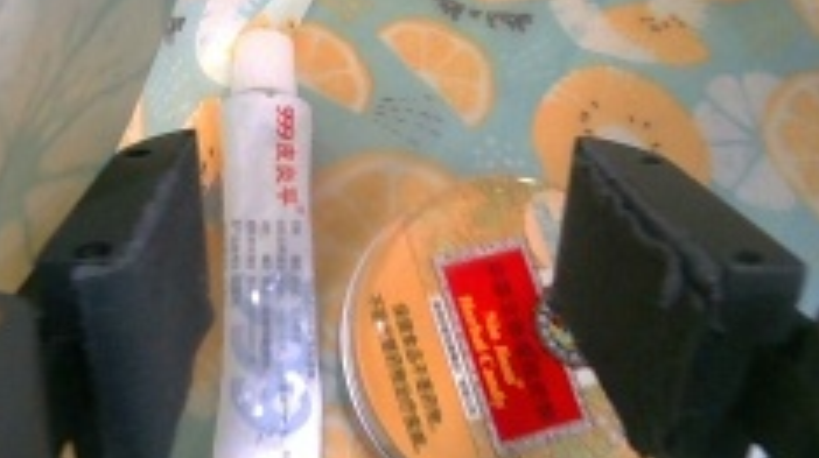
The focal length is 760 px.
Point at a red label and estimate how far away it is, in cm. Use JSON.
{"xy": [484, 354], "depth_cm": 14.7}
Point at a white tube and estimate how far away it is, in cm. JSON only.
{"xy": [267, 372], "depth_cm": 14.5}
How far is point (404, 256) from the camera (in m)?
0.152
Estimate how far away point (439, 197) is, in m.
0.157
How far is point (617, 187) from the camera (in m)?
0.100
